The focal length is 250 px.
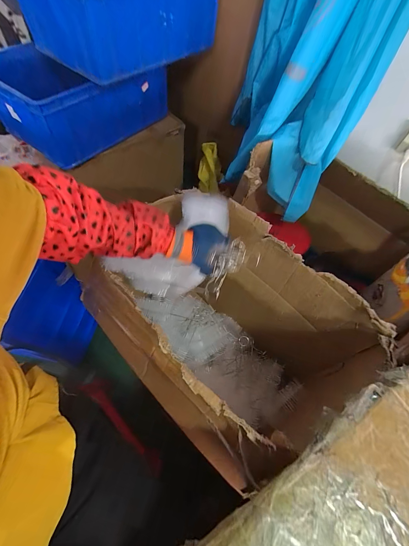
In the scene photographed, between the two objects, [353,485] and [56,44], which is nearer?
[353,485]

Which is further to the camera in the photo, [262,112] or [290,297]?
[262,112]

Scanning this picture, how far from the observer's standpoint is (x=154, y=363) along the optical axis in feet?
1.77

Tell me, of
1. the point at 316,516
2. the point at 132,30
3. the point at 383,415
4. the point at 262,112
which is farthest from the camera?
the point at 262,112

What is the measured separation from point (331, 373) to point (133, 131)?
1.16 m

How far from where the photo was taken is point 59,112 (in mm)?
820

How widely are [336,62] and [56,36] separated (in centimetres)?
89.0

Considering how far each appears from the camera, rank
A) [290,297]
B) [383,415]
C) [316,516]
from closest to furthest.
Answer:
[316,516] < [383,415] < [290,297]

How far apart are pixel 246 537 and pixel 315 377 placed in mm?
545

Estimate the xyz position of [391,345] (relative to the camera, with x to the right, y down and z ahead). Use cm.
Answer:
(36.6, 14.2, 49.6)

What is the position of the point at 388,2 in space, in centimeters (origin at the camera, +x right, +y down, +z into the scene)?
(48.0, -70.5, 66.0)

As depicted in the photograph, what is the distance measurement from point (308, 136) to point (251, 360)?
0.72m

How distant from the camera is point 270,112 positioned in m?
0.83

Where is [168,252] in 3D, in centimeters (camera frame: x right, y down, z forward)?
(-6.1, -3.5, 43.4)

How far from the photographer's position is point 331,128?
2.519 ft

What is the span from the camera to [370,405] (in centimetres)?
37.1

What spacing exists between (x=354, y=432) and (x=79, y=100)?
1.12 metres

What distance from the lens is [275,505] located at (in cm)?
30.1

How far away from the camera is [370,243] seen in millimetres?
1040

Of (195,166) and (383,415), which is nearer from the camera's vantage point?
(383,415)

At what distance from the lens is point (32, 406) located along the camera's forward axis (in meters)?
0.33

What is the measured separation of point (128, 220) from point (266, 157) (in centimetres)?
63.5

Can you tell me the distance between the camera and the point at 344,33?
758mm
